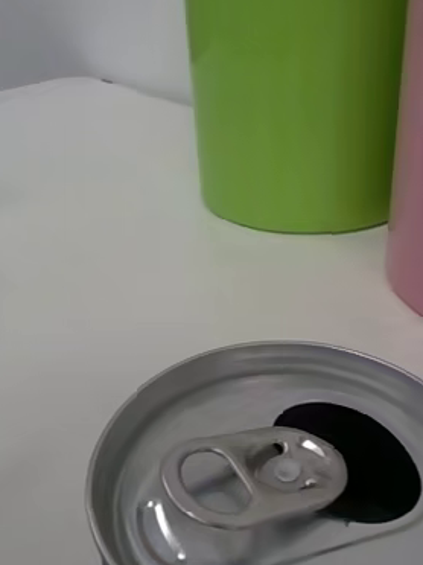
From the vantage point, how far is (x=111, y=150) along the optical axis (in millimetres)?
547

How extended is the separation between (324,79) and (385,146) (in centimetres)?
5.6

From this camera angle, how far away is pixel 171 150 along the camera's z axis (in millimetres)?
537

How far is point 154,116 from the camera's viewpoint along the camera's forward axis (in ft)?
2.099

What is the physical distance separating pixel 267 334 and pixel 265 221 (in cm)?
11.2

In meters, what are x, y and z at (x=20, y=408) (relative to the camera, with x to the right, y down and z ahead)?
(-0.079, 0.053, 0.245)

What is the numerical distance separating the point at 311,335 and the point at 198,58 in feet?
0.592

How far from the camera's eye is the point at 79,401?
0.813 feet

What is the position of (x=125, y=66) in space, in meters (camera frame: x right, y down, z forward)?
(-0.104, -0.261, 0.741)

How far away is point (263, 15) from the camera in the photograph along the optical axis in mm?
312

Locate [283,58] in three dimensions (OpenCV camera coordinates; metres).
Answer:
(0.038, -0.116, 0.320)

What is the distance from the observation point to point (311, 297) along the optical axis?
1.017 ft

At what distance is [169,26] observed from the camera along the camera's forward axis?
2.118 feet

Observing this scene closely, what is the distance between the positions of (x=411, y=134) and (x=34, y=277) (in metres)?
0.214

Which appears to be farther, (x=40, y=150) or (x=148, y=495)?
(x=40, y=150)

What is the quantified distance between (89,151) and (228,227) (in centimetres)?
21.5

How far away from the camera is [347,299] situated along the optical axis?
30.7 centimetres

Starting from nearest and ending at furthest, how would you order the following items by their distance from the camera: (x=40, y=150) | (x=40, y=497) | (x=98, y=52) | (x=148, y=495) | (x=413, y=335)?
1. (x=148, y=495)
2. (x=40, y=497)
3. (x=413, y=335)
4. (x=40, y=150)
5. (x=98, y=52)

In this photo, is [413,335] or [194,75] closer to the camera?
[413,335]

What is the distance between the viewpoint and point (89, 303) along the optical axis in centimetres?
31.5

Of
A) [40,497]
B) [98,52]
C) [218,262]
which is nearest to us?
[40,497]

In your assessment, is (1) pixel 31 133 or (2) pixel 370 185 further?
(1) pixel 31 133

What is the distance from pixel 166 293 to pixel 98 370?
7.0 cm
